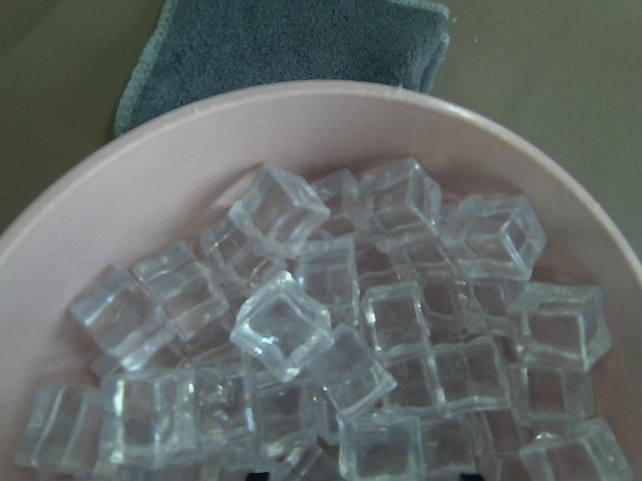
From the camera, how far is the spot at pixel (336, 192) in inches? approximately 6.3 inches
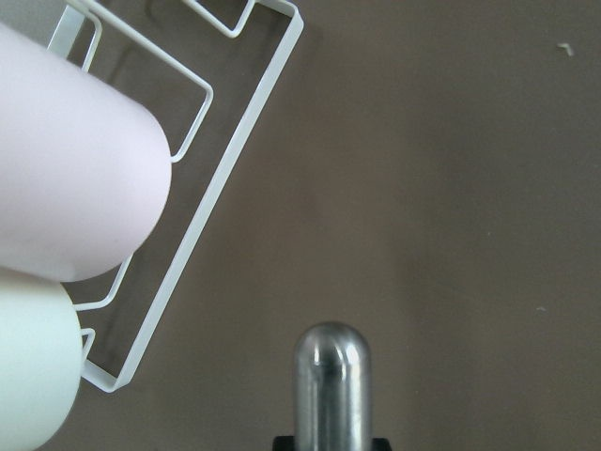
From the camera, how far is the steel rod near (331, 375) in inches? approximately 4.5 inches
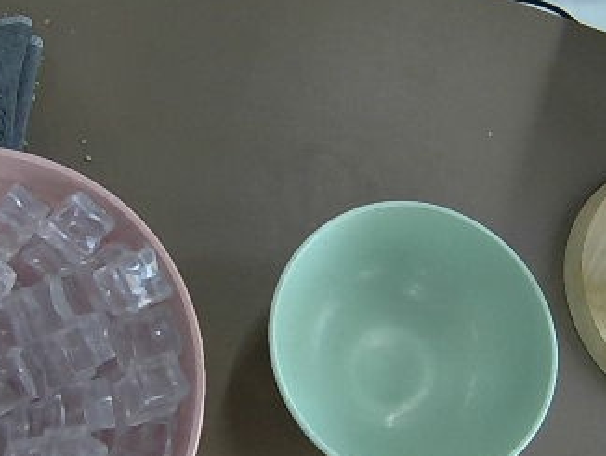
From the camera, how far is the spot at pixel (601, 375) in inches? approximately 18.2 inches
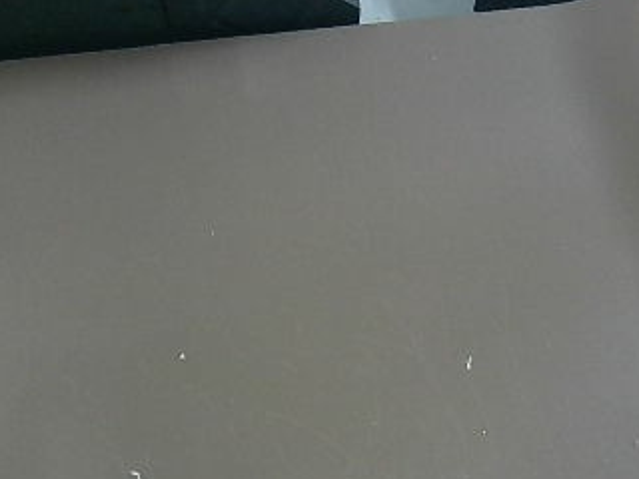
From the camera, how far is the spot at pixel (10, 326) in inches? approximately 18.9 inches
